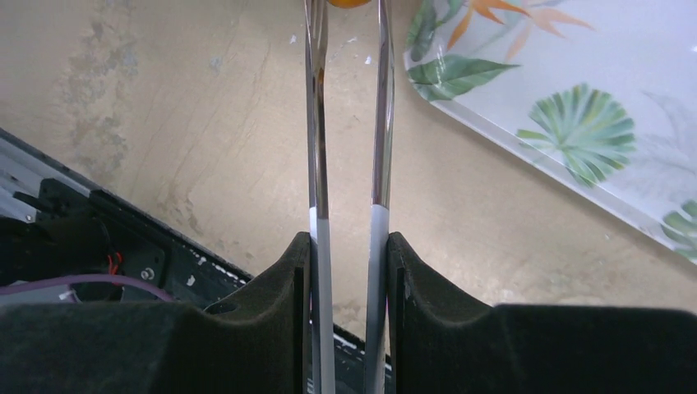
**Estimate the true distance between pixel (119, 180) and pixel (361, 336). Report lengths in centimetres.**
31.8

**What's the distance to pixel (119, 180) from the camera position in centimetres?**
39.8

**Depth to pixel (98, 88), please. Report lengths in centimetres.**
38.5

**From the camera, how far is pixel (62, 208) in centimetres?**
41.5

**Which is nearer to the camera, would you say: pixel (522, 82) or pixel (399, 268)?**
pixel (399, 268)

